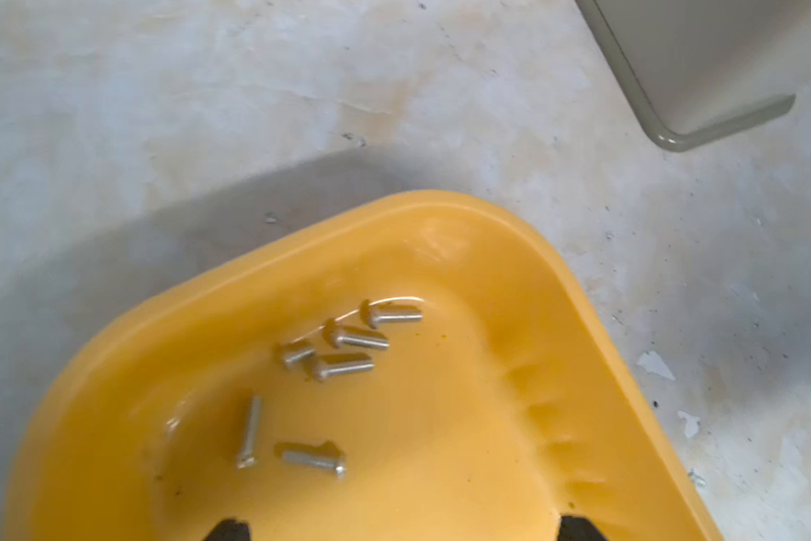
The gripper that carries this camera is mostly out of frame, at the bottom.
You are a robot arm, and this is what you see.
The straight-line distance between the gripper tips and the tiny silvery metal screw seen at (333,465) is 0.094 m.
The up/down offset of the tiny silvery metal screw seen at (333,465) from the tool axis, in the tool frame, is 0.057 m down.
